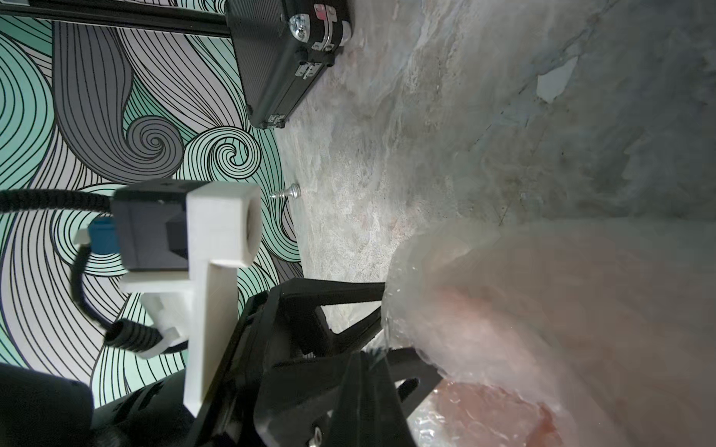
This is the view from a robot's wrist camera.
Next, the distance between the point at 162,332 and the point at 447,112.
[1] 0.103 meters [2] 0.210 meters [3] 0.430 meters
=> 2
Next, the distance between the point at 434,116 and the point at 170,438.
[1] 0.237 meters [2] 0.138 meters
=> 1
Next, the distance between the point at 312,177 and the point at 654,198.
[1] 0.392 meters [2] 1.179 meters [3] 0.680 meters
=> 1
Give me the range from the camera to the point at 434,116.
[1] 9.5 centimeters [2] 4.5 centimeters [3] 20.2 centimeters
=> 3
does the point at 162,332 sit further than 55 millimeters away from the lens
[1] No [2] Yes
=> 2
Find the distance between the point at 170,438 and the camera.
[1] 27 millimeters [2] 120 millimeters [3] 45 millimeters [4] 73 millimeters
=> 2
